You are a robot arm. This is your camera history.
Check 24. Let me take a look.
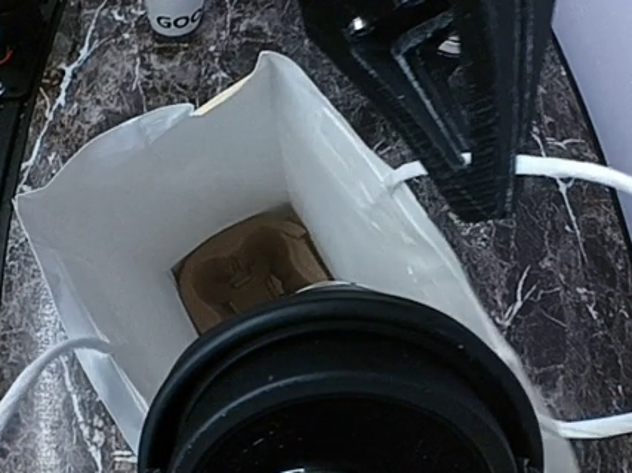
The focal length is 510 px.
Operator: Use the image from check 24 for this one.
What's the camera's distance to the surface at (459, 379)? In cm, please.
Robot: 8.9 cm
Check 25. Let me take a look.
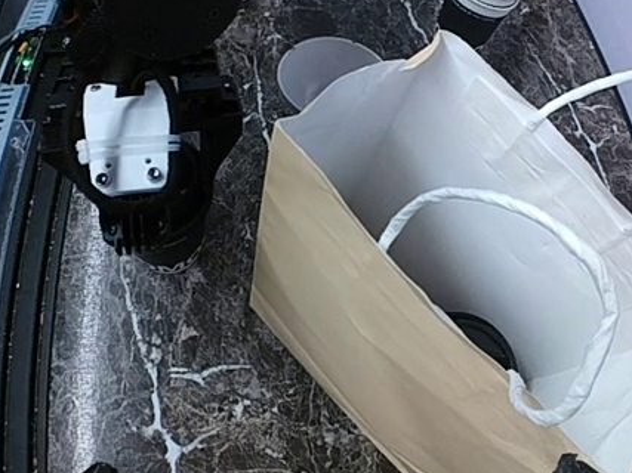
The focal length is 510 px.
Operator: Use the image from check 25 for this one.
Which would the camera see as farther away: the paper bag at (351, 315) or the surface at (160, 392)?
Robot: The surface at (160, 392)
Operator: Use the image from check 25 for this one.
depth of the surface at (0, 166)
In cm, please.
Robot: 45.8 cm
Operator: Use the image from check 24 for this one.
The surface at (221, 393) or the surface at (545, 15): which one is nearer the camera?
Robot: The surface at (221, 393)
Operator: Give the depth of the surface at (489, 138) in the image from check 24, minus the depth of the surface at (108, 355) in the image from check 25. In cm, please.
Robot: -28.7 cm
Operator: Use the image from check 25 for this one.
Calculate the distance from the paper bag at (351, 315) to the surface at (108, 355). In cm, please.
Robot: 25.8 cm
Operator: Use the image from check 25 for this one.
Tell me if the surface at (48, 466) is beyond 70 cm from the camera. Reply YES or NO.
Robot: NO
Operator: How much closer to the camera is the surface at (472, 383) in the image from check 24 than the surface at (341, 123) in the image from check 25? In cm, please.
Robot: 15.9 cm
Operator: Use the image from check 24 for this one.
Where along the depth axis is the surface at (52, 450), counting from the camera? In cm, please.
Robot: 36.0 cm
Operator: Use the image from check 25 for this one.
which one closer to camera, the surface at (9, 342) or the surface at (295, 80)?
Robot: The surface at (9, 342)
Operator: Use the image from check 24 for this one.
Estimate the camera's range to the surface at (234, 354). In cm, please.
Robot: 9.2 cm
